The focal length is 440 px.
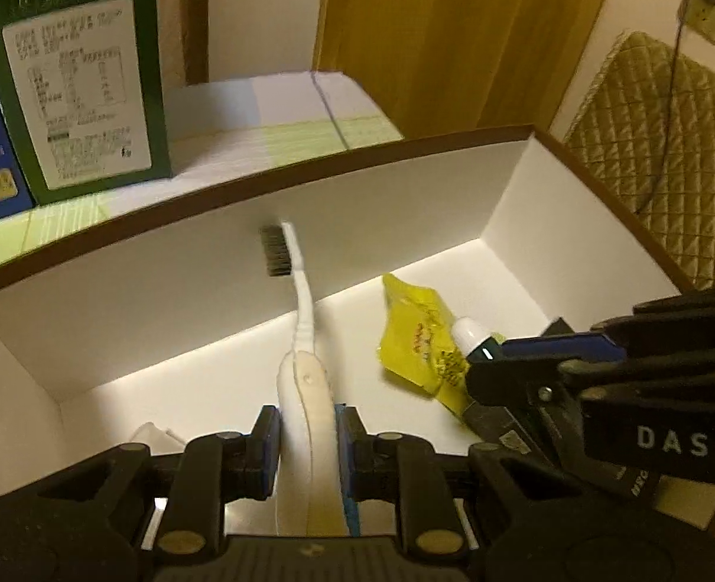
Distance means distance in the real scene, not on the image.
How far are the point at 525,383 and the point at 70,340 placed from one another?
0.203m

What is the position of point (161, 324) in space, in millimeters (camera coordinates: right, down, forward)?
(-101, 17, 213)

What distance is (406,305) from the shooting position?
252mm

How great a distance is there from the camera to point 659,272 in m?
0.222

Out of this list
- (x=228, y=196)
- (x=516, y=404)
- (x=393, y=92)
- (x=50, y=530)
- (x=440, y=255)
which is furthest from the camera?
(x=393, y=92)

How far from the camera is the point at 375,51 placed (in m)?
0.501

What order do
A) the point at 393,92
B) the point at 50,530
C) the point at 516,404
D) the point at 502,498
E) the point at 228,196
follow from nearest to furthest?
1. the point at 50,530
2. the point at 502,498
3. the point at 516,404
4. the point at 228,196
5. the point at 393,92

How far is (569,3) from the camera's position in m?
0.535

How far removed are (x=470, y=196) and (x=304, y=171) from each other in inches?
5.52

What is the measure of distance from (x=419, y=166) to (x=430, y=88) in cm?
42.0

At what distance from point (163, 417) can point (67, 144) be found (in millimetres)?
219

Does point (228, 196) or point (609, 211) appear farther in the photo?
point (609, 211)

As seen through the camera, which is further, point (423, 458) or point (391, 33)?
point (391, 33)

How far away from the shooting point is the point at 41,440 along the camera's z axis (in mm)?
156

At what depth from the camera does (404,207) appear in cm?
26.0

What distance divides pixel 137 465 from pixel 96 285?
116mm

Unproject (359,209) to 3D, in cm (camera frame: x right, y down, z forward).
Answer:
(0.1, -4.4, 23.6)

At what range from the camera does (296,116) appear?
1.398ft

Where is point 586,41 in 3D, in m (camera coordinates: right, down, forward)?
(0.416, -0.440, 0.612)

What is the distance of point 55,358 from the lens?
18.1cm

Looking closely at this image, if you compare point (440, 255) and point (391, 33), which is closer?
point (440, 255)

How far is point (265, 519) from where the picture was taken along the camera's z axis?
0.610 ft

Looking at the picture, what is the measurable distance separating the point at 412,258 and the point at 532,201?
0.097 metres
